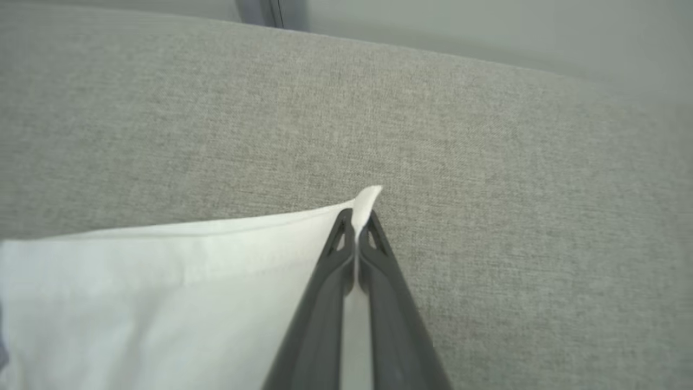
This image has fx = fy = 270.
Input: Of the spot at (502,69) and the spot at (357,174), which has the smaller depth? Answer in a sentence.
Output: The nearer one is the spot at (357,174).
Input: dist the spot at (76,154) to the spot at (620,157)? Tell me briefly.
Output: 10.1in or so.
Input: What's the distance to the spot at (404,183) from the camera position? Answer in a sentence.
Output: I'd estimate 4.6in.
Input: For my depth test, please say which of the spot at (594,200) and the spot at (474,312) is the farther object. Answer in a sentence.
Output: The spot at (594,200) is the farther one.
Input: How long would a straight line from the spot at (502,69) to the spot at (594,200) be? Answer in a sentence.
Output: It's about 3.3in.
